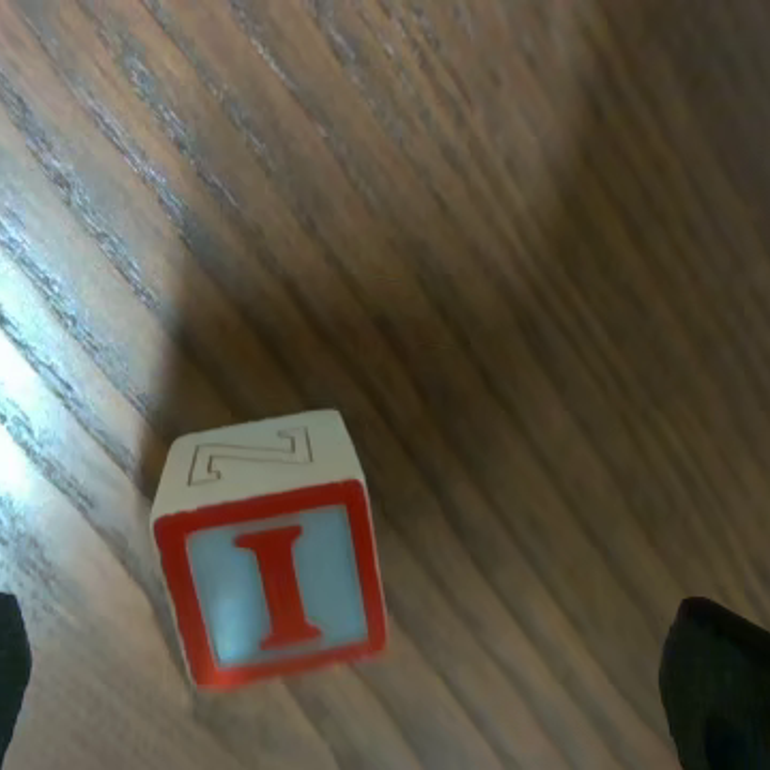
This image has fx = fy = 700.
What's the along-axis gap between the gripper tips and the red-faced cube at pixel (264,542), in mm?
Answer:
7 millimeters
